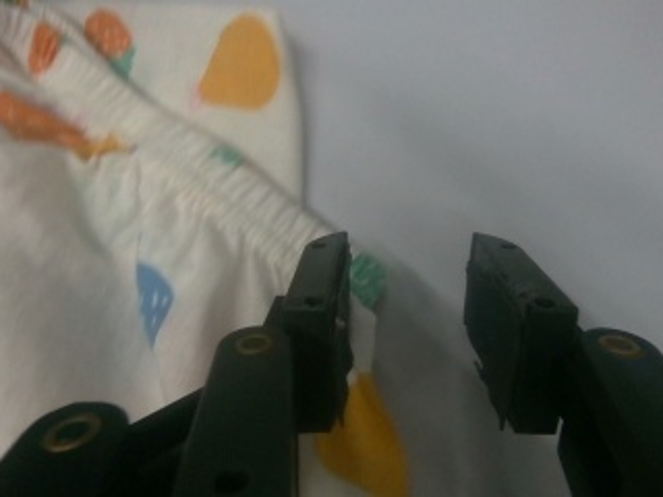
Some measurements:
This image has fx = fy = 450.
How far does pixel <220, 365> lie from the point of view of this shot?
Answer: 0.067 meters.
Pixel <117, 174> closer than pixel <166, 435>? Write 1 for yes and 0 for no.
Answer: 0
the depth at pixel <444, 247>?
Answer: 0.123 meters.
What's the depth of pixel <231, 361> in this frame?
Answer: 0.068 meters.
